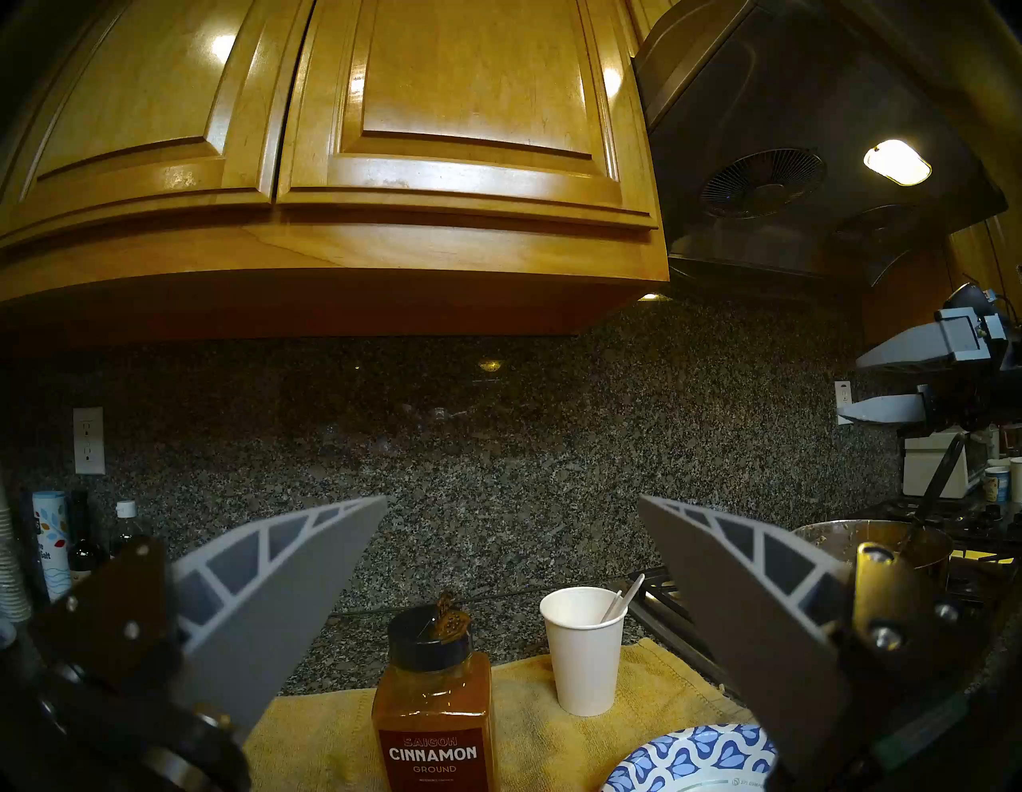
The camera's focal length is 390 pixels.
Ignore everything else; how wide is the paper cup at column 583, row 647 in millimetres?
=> 68
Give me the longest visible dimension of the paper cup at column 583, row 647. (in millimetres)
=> 126
